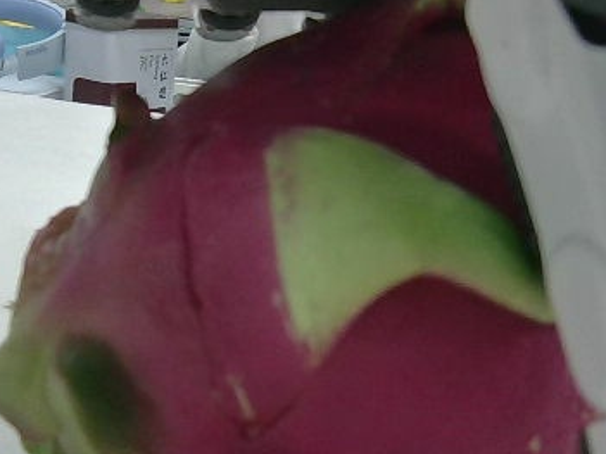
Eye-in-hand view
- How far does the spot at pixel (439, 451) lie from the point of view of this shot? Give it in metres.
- roughly 0.102 m
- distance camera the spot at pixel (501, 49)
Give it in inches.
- roughly 3.1 in
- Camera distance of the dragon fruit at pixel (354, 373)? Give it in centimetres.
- roughly 9.7 cm
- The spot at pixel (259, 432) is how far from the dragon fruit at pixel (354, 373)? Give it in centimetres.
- roughly 1.4 cm
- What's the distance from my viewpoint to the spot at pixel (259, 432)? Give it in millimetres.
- roughly 97 mm
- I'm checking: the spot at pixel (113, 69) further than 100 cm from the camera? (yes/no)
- no
